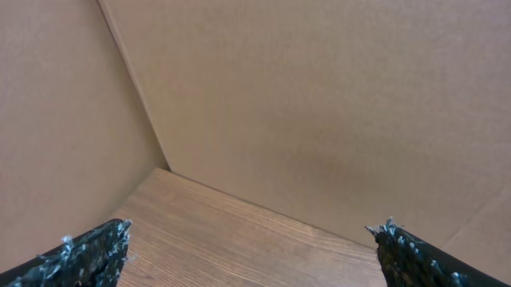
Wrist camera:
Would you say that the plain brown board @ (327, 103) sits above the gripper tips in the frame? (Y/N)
Y.
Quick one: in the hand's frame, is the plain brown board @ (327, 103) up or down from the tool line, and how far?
It's 4.3 cm down.
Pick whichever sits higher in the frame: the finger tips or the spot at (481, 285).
The finger tips are higher in the frame.
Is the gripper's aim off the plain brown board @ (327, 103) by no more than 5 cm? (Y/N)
N.
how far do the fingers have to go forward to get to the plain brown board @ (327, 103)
Around 30.4 cm to go.
